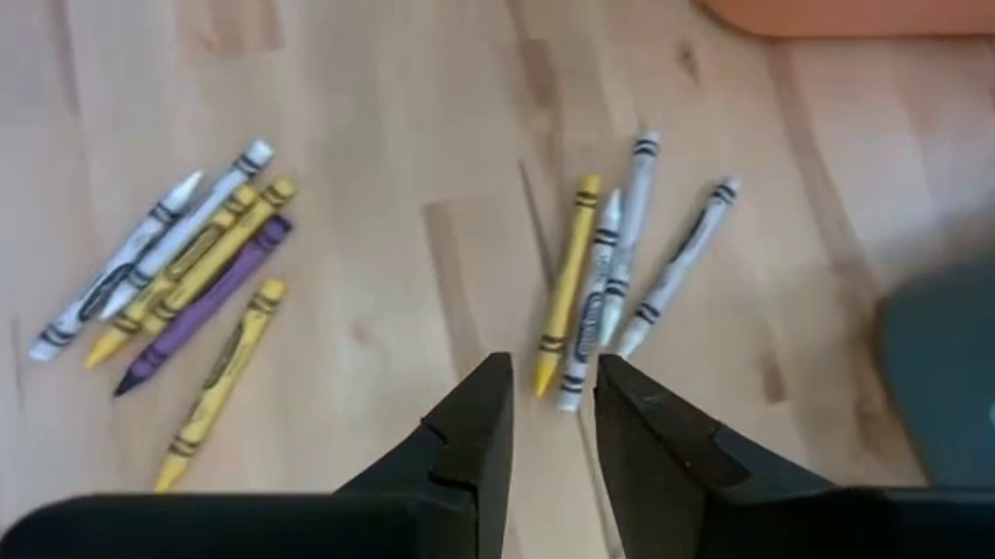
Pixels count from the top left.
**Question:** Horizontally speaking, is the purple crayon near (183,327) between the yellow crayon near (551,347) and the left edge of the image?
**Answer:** yes

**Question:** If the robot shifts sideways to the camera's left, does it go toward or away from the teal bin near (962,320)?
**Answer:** away from

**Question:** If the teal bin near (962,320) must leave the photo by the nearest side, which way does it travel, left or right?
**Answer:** right

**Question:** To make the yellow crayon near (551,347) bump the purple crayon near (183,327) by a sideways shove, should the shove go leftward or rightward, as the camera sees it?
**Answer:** leftward

